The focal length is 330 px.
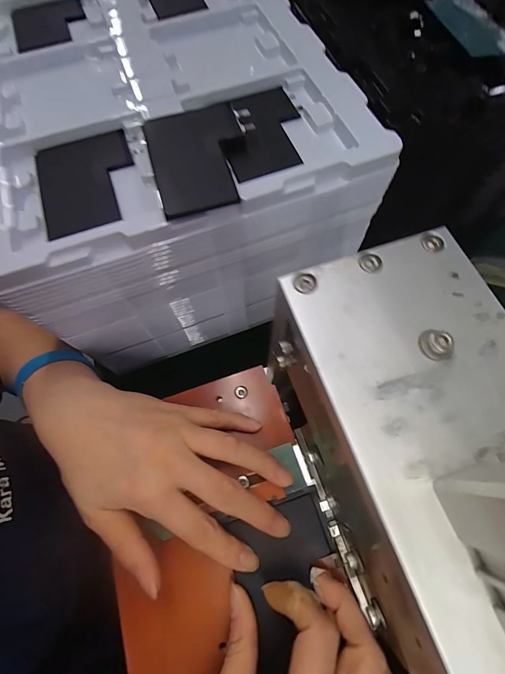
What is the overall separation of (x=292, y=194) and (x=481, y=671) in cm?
22.0

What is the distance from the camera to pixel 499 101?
0.847ft

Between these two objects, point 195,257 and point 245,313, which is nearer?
point 195,257

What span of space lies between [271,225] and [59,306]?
15.6 centimetres

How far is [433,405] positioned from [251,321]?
264 millimetres

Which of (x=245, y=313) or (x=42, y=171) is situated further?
(x=245, y=313)

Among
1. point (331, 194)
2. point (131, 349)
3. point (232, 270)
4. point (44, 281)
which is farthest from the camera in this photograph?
point (131, 349)

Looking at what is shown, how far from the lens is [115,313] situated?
0.256 m

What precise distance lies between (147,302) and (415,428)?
21.1 cm

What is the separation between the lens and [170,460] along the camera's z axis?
0.199m

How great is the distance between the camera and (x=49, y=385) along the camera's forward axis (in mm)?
239

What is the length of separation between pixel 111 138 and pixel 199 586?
31.0 cm

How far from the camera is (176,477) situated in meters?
0.198

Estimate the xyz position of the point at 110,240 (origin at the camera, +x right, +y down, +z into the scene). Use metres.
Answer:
(-0.086, -0.058, 0.194)

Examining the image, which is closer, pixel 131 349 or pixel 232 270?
pixel 232 270

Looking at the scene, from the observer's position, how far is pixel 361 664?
167 mm

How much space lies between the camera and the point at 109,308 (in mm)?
247

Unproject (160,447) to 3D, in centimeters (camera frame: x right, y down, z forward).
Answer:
(-5.7, 6.6, 20.1)

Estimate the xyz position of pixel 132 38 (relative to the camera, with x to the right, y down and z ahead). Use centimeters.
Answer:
(-11.7, -29.0, 30.4)

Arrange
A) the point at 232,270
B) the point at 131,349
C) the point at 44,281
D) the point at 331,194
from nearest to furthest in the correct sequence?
the point at 44,281 → the point at 331,194 → the point at 232,270 → the point at 131,349

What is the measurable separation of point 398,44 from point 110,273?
332 mm

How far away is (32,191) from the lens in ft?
0.724

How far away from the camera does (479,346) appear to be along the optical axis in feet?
0.408
